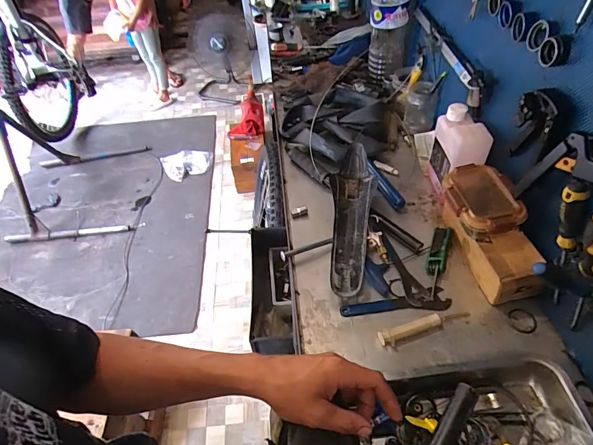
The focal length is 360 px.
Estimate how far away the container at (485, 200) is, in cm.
64.4
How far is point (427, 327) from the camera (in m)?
0.595
